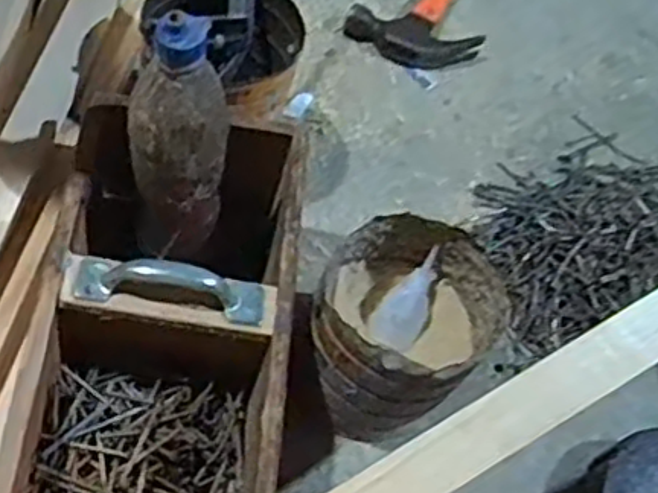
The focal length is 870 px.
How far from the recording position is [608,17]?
103.5cm

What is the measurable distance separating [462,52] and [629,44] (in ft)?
0.65

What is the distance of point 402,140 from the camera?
88.0 centimetres

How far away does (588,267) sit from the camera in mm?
818

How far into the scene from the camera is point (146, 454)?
1.890 ft

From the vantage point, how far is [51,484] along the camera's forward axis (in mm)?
550

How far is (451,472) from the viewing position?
52.0 cm

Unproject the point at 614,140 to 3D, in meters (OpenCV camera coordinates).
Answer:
(0.274, -0.101, 0.939)

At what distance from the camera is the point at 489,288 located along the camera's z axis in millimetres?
666

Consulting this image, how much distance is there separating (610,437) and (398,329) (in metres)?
0.23

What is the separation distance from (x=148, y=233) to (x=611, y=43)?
0.56 metres

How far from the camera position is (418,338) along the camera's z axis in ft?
2.23

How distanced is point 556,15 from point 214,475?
650mm

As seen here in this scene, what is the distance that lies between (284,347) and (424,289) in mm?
154

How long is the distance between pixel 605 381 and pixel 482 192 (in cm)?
33.2

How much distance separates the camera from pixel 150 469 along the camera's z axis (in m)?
0.58

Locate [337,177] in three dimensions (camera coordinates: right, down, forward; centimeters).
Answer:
(0.4, -6.3, 83.0)

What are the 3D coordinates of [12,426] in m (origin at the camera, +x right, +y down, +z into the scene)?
(-0.198, 0.113, 0.515)
